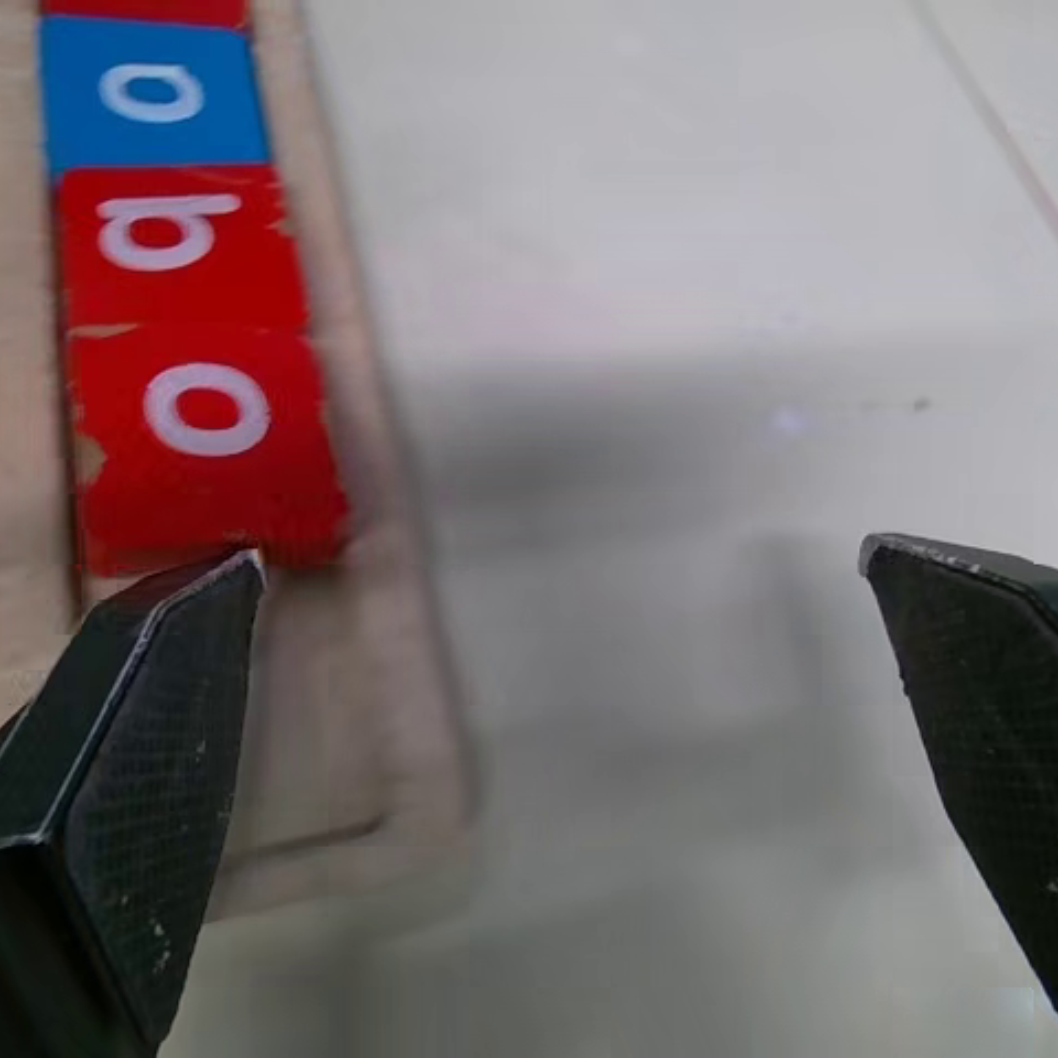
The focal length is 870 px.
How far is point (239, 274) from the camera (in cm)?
12.0
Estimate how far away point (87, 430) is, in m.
0.10
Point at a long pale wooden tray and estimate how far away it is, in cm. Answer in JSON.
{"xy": [353, 803], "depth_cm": 10.1}
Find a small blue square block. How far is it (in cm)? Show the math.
Position in the image: (139, 93)
Opposite edges: (45, 97), (254, 81)
Size in the image = sqrt((254 - 45)^2 + (97 - 81)^2) = 210 px
Physical size: about 3.2 cm
Depth = focal length * physical size / size in the image = 870 * 3.2 / 210 = 13.3 cm
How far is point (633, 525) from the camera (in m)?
0.13
